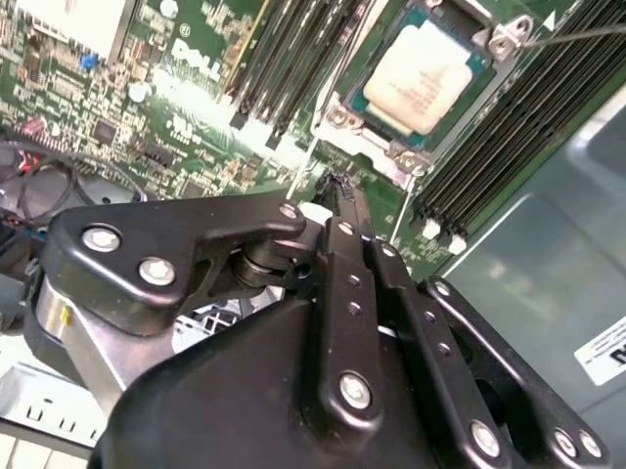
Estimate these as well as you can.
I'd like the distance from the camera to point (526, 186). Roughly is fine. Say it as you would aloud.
Twenty-three centimetres.
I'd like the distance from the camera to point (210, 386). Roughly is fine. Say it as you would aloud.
Six centimetres.
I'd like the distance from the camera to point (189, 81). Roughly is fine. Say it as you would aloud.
Twenty centimetres.
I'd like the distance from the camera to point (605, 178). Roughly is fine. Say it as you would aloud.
Eighteen centimetres.
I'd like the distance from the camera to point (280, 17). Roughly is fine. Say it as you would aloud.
Eighteen centimetres.
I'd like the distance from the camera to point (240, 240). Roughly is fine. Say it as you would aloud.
Ten centimetres.
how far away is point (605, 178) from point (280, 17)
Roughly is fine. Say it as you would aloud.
Seventeen centimetres.
